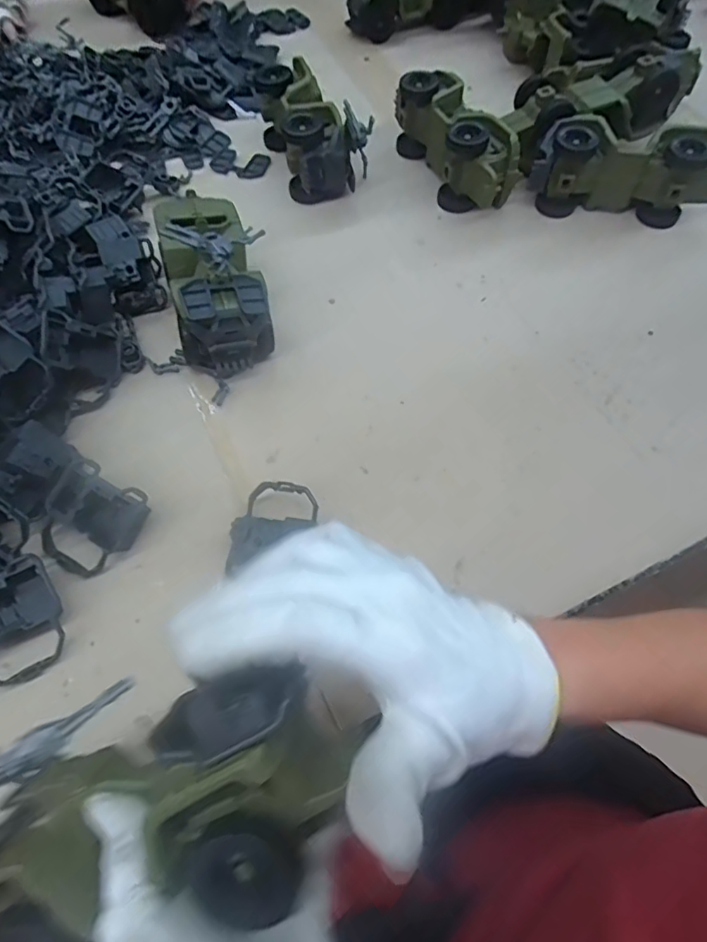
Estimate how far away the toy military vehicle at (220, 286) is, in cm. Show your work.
Edge pixels: (192, 193), (227, 378)
Physical size ≈ 17.1 cm
Size in pixels = √((227 - 192)² + (378 - 193)²) = 188 px
Focal length ≈ 550 px
Depth = focal length · physical size / size in pixels = 550 · 17.1 / 188 = 50.0 cm
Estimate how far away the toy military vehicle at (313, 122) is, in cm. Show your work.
Edge pixels: (300, 56), (300, 204)
Physical size ≈ 17.3 cm
Size in pixels = 204 - 56 = 148 px
Depth = focal length · physical size / size in pixels = 550 · 17.3 / 148 = 64.3 cm
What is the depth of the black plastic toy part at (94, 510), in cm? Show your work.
Edge pixels: (132, 486), (78, 576)
Physical size ≈ 7.9 cm
Size in pixels = √((132 - 78)² + (576 - 486)²) = 105 px
Depth = focal length · physical size / size in pixels = 550 · 7.9 / 105 = 41.4 cm
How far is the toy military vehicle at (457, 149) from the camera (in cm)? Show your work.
Edge pixels: (398, 81), (510, 194)
Physical size ≈ 18.2 cm
Size in pixels = √((510 - 398)² + (194 - 81)²) = 159 px
Depth = focal length · physical size / size in pixels = 550 · 18.2 / 159 = 63.0 cm
